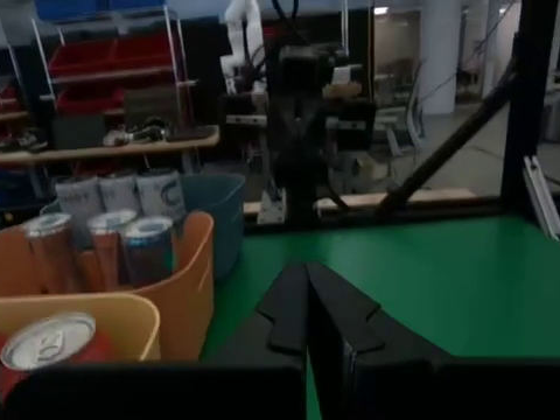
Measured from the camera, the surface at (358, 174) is 358.9 cm away.
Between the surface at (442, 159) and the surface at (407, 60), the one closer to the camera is the surface at (442, 159).
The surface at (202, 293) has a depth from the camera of 37.0 cm.
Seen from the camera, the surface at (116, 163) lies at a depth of 303.7 cm.
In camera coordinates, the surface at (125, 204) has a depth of 49.1 cm.
